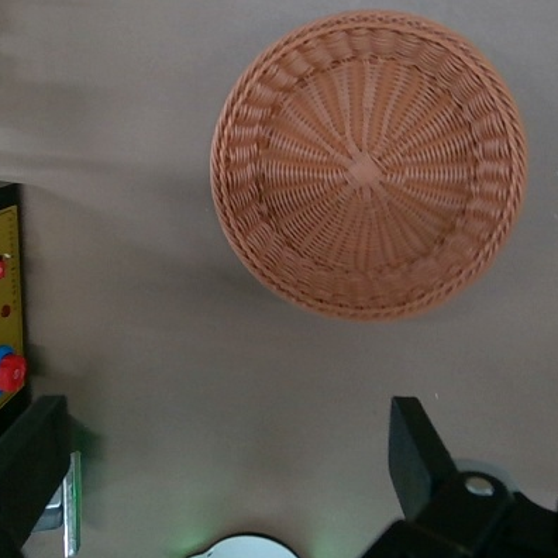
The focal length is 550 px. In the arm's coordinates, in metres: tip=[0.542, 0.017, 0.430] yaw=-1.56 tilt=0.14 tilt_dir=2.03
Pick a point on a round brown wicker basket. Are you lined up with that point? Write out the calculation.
Round brown wicker basket: at (369, 151)
Spot straight below the gripper: (311, 189)
Offset right in the picture ≈ 0.058 m
Offset up in the picture ≈ 0.039 m
Picture right, in the arm's axes = (cos(yaw), sin(yaw)) = (cos(-1.56), sin(-1.56)) = (0.011, -1.000)
Picture up, in the arm's axes = (-sin(yaw), cos(yaw)) = (1.000, 0.011)
Move = offset right × picture right + offset up × picture up = 0.058 × (0.011, -1.000) + 0.039 × (1.000, 0.011) = (0.040, -0.058) m
New position = tip + move = (0.542, 0.017) + (0.040, -0.058) = (0.582, -0.041) m
Length of the move = √(0.040² + (-0.058)²) = 0.070 m
Lined up (within 0.02 m)? 0.070 ≥ 0.02, so no
